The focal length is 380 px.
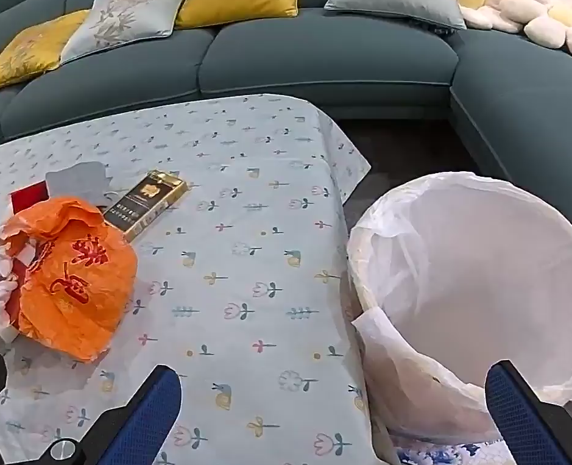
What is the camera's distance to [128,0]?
102.7 centimetres

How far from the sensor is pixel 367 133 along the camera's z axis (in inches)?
50.49

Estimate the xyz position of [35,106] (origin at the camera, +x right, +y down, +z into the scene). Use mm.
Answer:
(-771, -391, 917)

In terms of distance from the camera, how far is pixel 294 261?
1.073ft

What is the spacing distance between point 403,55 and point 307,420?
0.942m

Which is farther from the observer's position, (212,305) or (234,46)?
(234,46)

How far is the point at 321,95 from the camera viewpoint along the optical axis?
3.149 ft

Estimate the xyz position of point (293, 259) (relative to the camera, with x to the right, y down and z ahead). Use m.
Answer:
(0.006, 0.023, 0.330)

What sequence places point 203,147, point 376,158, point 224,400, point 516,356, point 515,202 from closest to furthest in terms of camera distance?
1. point 224,400
2. point 515,202
3. point 516,356
4. point 203,147
5. point 376,158

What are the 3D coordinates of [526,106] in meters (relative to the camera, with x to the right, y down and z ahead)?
(0.487, -0.277, 0.642)

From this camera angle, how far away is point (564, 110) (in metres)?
0.617

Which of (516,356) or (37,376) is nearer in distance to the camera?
(37,376)

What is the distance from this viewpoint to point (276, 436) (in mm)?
223

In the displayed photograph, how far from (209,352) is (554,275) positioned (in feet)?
1.143

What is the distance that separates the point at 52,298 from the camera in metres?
0.256

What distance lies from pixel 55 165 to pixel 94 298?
1.096 ft

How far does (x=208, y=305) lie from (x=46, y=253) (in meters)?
0.144

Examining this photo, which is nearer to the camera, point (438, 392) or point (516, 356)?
point (438, 392)

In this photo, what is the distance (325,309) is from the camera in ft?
0.950

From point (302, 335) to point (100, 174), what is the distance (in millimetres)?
300

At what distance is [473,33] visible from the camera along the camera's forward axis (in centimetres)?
97.9

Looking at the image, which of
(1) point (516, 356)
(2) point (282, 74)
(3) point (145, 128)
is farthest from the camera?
(2) point (282, 74)

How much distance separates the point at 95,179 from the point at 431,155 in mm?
1071
